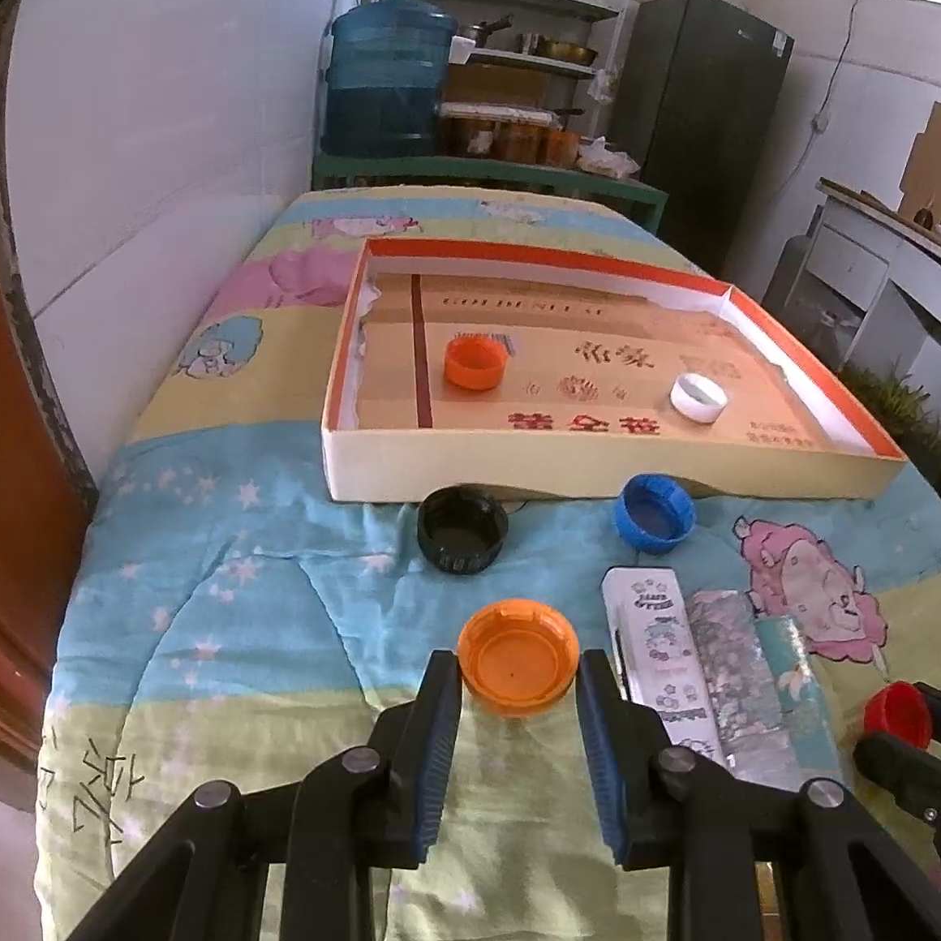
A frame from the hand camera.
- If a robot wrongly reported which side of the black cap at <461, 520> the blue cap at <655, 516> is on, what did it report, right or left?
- left
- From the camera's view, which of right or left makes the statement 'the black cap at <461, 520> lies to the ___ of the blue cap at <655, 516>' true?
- left
